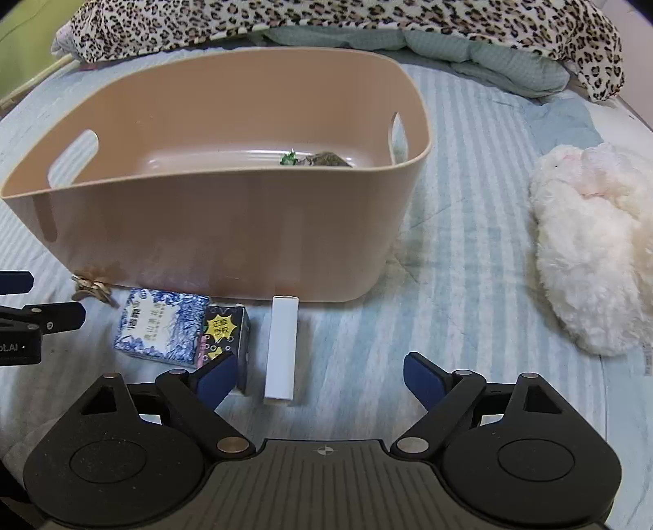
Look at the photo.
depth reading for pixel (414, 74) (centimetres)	43.5
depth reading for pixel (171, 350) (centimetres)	16.4
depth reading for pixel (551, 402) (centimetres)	6.8
